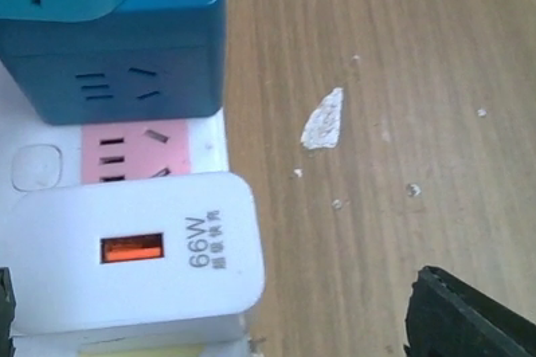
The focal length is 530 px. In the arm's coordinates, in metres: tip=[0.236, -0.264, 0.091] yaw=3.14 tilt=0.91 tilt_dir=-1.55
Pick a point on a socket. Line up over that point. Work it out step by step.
Socket: pixel (135, 150)
Spot straight below the gripper: (209, 305)
Error right in the picture ≈ -0.023 m
Error up in the picture ≈ 0.051 m
Picture right, in the arm's axes = (cos(yaw), sin(yaw)) = (cos(3.14), sin(3.14)) = (-1.000, 0.002)
Picture up, in the arm's axes = (-sin(yaw), cos(yaw)) = (-0.002, -1.000)
Move = error right × picture right + error up × picture up = -0.023 × (-1.000, 0.002) + 0.051 × (-0.002, -1.000) = (0.023, -0.051) m
New position = tip + move = (0.236, -0.264) + (0.023, -0.051) = (0.259, -0.315) m
Distance to move = √(0.023² + (-0.051)²) = 0.056 m
Lined up already (within 0.02 m)? 0.056 ≥ 0.02, so no
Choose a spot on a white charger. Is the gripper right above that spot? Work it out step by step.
White charger: pixel (133, 251)
Spot straight below the gripper: (209, 305)
Error right in the picture ≈ -0.014 m
Error up in the picture ≈ 0.010 m
Picture right, in the arm's axes = (cos(yaw), sin(yaw)) = (cos(3.14), sin(3.14)) = (-1.000, 0.002)
Picture up, in the arm's axes = (-sin(yaw), cos(yaw)) = (-0.002, -1.000)
Move = error right × picture right + error up × picture up = -0.014 × (-1.000, 0.002) + 0.010 × (-0.002, -1.000) = (0.014, -0.010) m
New position = tip + move = (0.236, -0.264) + (0.014, -0.010) = (0.250, -0.274) m
Distance to move = √(0.014² + (-0.010)²) = 0.017 m
Lined up (within 0.02 m)? 0.017 < 0.02, so yes
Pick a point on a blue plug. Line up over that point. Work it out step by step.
Blue plug: pixel (120, 63)
Spot straight below the gripper: (209, 305)
Error right in the picture ≈ -0.022 m
Error up in the picture ≈ 0.060 m
Picture right, in the arm's axes = (cos(yaw), sin(yaw)) = (cos(3.14), sin(3.14)) = (-1.000, 0.002)
Picture up, in the arm's axes = (-sin(yaw), cos(yaw)) = (-0.002, -1.000)
Move = error right × picture right + error up × picture up = -0.022 × (-1.000, 0.002) + 0.060 × (-0.002, -1.000) = (0.022, -0.060) m
New position = tip + move = (0.236, -0.264) + (0.022, -0.060) = (0.258, -0.324) m
Distance to move = √(0.022² + (-0.060)²) = 0.064 m
Lined up already (within 0.02 m)? 0.064 ≥ 0.02, so no
